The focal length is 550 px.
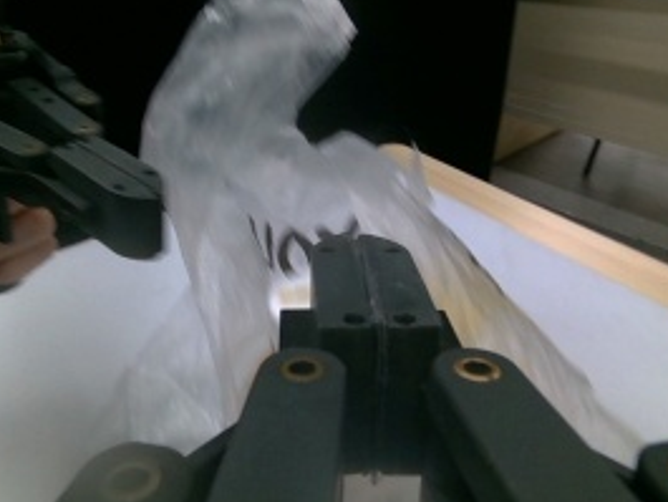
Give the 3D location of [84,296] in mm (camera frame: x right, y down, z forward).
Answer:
(-214, 39, 459)

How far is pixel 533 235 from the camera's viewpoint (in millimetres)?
493

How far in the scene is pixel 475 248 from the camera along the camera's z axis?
1.519ft

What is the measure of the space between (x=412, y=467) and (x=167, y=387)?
0.31m

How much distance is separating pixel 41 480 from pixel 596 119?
1621 millimetres

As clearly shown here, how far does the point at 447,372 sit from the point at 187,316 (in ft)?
1.23

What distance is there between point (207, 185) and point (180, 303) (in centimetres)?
30.5

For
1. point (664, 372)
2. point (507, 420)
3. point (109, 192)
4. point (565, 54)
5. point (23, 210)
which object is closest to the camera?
point (507, 420)

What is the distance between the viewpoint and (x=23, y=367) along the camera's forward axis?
1.293ft

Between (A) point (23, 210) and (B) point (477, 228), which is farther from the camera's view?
(B) point (477, 228)

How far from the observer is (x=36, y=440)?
1.106 ft

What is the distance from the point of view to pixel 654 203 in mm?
1742

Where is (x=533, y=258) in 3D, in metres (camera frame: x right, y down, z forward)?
(0.159, 0.006, 0.449)

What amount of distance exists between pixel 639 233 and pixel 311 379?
5.878 feet

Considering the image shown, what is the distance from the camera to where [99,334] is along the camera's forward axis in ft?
1.37

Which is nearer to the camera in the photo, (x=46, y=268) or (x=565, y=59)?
(x=46, y=268)

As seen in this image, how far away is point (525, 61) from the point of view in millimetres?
1660

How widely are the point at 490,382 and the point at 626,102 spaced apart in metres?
1.65

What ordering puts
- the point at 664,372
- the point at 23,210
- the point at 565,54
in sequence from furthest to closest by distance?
1. the point at 565,54
2. the point at 664,372
3. the point at 23,210

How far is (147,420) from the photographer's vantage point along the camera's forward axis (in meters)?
0.34

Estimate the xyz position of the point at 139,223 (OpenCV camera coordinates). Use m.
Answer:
(-0.057, -0.008, 0.159)

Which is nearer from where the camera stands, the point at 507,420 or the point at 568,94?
the point at 507,420

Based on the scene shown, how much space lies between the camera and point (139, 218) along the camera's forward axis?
15.9cm
